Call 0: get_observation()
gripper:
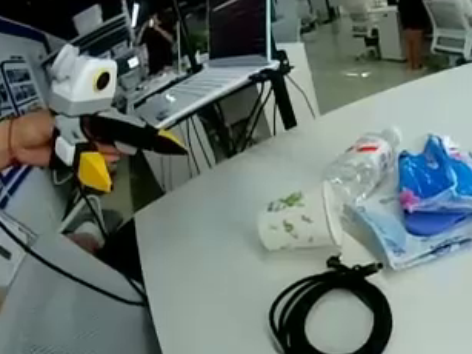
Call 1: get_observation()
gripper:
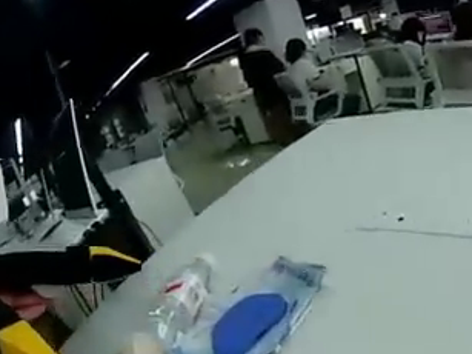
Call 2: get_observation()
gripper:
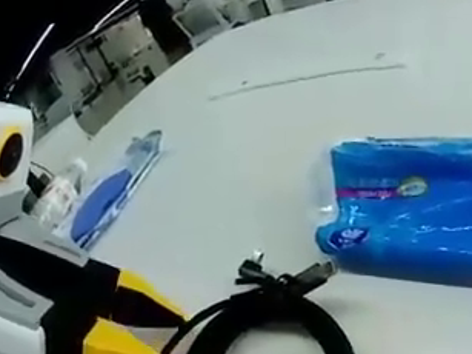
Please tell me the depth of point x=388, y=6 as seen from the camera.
About 0.562 meters
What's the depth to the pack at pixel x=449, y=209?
About 0.131 meters
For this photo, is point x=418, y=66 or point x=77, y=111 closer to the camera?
Point x=418, y=66
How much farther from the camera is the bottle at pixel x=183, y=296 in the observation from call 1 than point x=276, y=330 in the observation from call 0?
0.157 meters
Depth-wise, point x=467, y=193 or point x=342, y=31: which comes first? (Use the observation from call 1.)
Point x=467, y=193
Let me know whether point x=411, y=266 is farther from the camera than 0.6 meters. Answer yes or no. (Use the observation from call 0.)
No
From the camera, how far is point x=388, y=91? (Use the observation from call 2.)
About 0.276 meters
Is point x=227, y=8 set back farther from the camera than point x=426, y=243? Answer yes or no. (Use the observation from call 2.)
Yes
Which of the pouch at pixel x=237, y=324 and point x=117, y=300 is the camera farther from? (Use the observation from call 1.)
Point x=117, y=300
